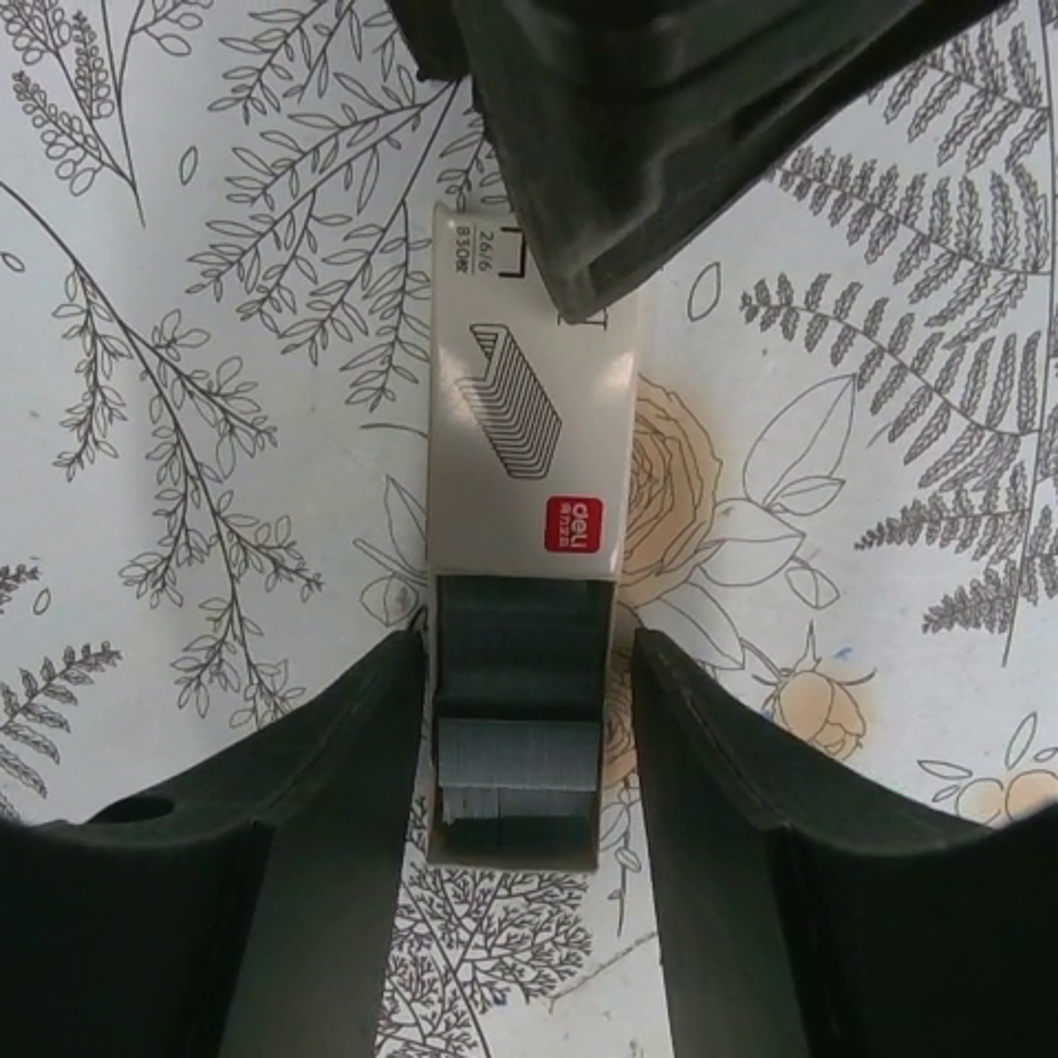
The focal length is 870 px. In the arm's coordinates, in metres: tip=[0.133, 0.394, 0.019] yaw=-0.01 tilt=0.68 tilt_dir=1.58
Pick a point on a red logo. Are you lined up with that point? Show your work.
Red logo: pixel (574, 516)
Going straight down, the gripper lands at: (526, 649)
Offset right in the image ~ 0.008 m
Offset up in the image ~ 0.025 m
Image right, in the arm's axes = (cos(yaw), sin(yaw)) = (cos(-0.01), sin(-0.01)) = (1.000, -0.010)
Image up, in the arm's axes = (-sin(yaw), cos(yaw)) = (0.010, 1.000)
Move = offset right * image right + offset up * image up = 0.008 * (1.000, -0.010) + 0.025 * (0.010, 1.000) = (0.008, 0.025) m
Target = tip + move = (0.133, 0.394) + (0.008, 0.025) = (0.141, 0.419) m
Length of the move = sqrt(0.008**2 + 0.025**2) = 0.026 m
Lined up (within 0.02 m)? 0.026 >= 0.02, so no
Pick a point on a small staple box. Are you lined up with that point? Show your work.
Small staple box: pixel (530, 386)
Going straight down, the gripper lands at: (526, 649)
Offset right in the image ~ 0.002 m
Offset up in the image ~ 0.045 m
Image right, in the arm's axes = (cos(yaw), sin(yaw)) = (cos(-0.01), sin(-0.01)) = (1.000, -0.010)
Image up, in the arm's axes = (-sin(yaw), cos(yaw)) = (0.010, 1.000)
Move = offset right * image right + offset up * image up = 0.002 * (1.000, -0.010) + 0.045 * (0.010, 1.000) = (0.002, 0.045) m
Target = tip + move = (0.133, 0.394) + (0.002, 0.045) = (0.135, 0.439) m
Length of the move = sqrt(0.002**2 + 0.045**2) = 0.045 m
Lined up (within 0.02 m)? 0.045 >= 0.02, so no
